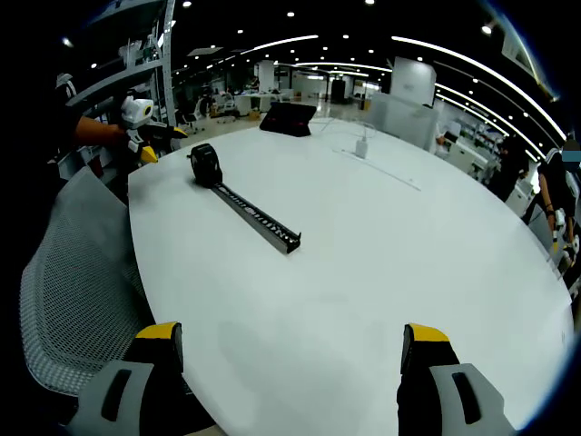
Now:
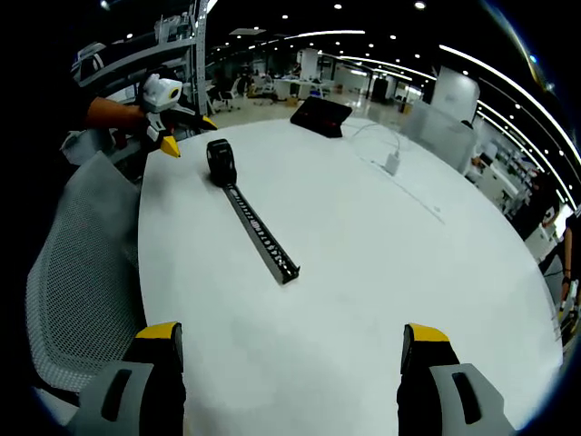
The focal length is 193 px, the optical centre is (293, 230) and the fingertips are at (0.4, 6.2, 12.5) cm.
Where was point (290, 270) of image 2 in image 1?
[292, 239]
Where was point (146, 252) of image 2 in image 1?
[144, 251]
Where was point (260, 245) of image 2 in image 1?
[258, 225]
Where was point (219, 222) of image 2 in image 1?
[213, 214]
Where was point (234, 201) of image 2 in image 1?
[224, 196]
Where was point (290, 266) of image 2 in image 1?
[291, 236]
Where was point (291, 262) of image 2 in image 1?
[291, 232]
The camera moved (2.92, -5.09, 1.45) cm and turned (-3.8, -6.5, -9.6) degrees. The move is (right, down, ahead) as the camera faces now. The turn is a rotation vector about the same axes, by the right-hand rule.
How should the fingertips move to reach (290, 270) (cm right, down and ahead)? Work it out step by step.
In image 1: (292, 239)
Lens distortion: small
Corrected for the turn = (292, 239) rotated by (3.8, 6.5, 9.6) degrees = (313, 228)
Parallax in y = 228 - 270 = -42 px
Pixels from centre = 228 - 230 = -2 px
Depth = (focal length * move down - pixels from centre * move ahead) / parallax = (193 * (-5.09) - (-2) * 1.45) / (-42) = (-982.37 - (-2.9)) / (-42) = -979.47 / (-42) = 23.3 cm
Right of the camera = (x - centre x) * depth / focal length = (290 - 293) * 23.3 / 193 = -0.4 cm
Down from the camera = (y - centre y) * depth / focal length = (270 - 230) * 23.3 / 193 = 4.8 cm
From the fingertips = (right, down, depth) - fingertips = (-0.4, 4.8, 23.3) - (0.4, 6.2, 12.5) = (-0.8, -1.4, 10.8) cm
Between the fingers? no
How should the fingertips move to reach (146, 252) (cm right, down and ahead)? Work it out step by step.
In image 1: (144, 251)
Lens distortion: too large to triangulate
Depth ~ 24.0 cm
Right of the camera ~ -23.3 cm
Down from the camera ~ 3.5 cm
From the fingertips = (right, down, depth) - fingertips = (-23.3, 3.5, 24.0) - (0.4, 6.2, 12.5) = (-23.7, -2.7, 11.5) cm
Between the fingers? no
